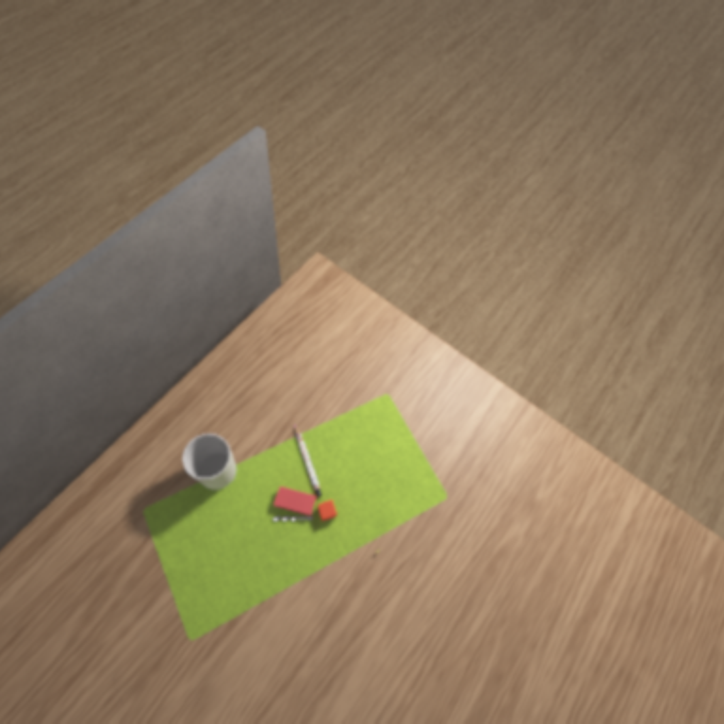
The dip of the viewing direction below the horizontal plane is 65°.
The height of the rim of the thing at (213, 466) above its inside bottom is 9.7 cm.
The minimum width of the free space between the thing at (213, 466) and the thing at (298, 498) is 8.3 cm.
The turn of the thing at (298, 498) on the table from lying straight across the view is 15°.
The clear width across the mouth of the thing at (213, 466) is 7.1 cm.
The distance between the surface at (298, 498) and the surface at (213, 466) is 16.4 cm.
